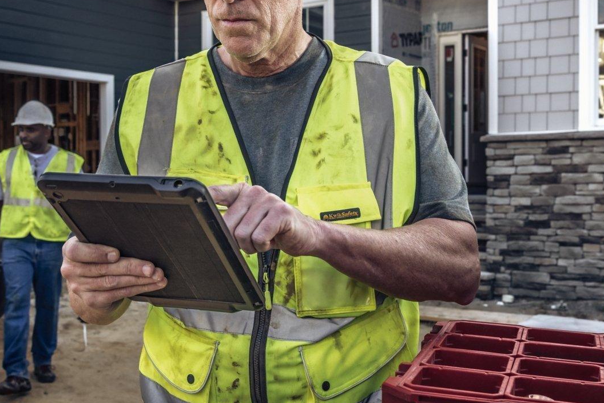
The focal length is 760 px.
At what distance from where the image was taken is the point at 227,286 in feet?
4.98

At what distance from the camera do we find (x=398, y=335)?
1.94 meters

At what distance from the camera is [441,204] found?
1.86 m

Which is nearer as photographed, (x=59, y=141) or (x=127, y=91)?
(x=127, y=91)

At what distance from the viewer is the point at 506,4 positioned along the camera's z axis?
363 inches

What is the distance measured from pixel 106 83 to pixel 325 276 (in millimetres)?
11783

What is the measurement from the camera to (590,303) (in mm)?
8799

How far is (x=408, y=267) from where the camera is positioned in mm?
1728

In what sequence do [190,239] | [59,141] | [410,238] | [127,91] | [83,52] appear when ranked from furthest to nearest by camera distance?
[59,141], [83,52], [127,91], [410,238], [190,239]

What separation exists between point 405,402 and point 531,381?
262mm

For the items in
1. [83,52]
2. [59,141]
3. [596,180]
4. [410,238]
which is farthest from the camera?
[59,141]

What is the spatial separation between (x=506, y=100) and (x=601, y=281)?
94.6 inches

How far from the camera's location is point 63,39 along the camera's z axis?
12.1 metres

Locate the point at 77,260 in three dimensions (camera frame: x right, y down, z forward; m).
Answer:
(-0.48, 0.13, 1.61)

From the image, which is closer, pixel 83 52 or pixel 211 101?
pixel 211 101

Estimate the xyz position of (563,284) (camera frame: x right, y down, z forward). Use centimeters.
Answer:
(307, 98, 896)

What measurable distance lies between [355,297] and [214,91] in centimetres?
65

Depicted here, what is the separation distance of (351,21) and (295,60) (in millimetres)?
10330

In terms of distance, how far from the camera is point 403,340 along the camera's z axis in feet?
6.42

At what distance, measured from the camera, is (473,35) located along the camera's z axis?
1259 cm

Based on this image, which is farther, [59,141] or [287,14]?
[59,141]

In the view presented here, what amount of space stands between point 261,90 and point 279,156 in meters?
0.19

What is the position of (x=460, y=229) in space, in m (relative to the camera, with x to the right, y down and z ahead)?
(0.38, 0.07, 1.84)
